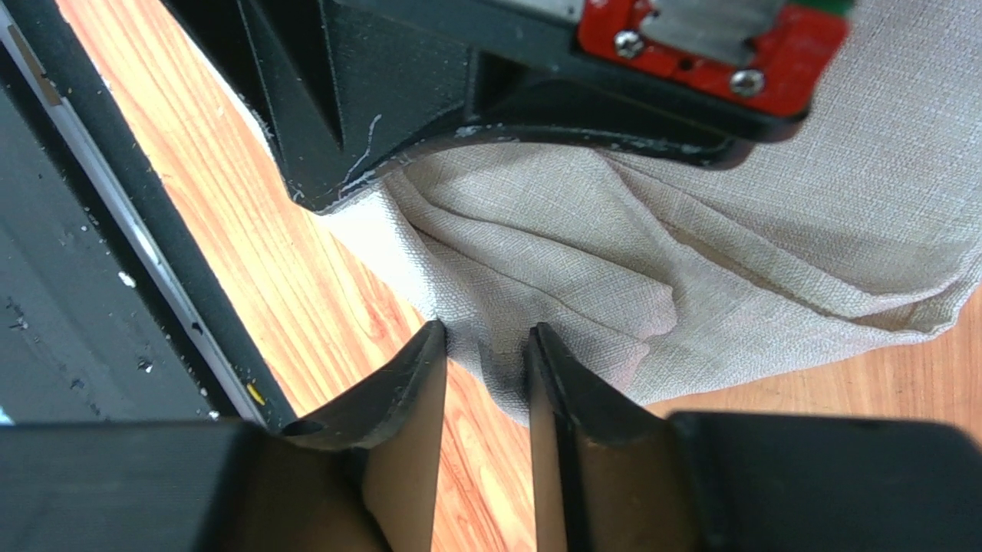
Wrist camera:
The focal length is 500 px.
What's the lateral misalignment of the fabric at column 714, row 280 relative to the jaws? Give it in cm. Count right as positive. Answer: +7.1
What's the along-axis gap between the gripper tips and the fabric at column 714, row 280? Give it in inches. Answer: 0.5
